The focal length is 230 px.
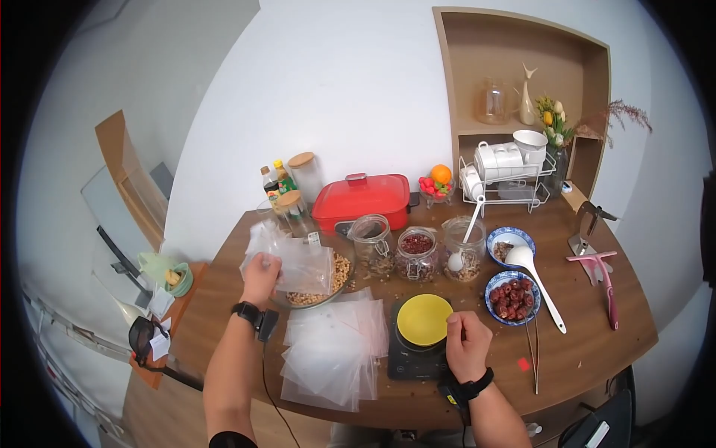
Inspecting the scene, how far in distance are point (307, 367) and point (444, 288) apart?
15.20 inches

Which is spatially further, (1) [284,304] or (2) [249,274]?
(1) [284,304]

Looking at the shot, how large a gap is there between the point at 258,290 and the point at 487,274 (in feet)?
1.779

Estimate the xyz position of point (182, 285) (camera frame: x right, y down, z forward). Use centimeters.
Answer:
(-120.8, 37.1, 109.9)

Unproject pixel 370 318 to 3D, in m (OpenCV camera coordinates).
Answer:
(0.005, 0.199, 0.480)

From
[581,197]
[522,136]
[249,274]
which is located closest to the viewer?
[249,274]

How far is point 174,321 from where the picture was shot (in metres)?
0.908

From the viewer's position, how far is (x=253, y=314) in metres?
0.384

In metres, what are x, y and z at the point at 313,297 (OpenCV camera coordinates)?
(-0.141, 0.178, 0.560)

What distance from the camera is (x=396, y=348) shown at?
1.439 feet

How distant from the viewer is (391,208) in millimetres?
697

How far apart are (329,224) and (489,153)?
1.804ft

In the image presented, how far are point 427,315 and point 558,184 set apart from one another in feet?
2.286

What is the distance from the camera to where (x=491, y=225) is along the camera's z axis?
668 millimetres

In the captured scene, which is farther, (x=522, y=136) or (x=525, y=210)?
(x=525, y=210)

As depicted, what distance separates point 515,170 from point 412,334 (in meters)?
0.553

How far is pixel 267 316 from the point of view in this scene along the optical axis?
0.405m

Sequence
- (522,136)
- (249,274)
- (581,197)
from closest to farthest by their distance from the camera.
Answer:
(249,274)
(522,136)
(581,197)

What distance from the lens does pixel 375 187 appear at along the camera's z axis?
0.733 m

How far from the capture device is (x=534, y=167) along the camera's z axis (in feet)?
1.821

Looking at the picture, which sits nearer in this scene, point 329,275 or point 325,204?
point 329,275

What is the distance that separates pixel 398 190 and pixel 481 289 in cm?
39.3

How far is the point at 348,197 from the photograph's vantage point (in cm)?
74.3
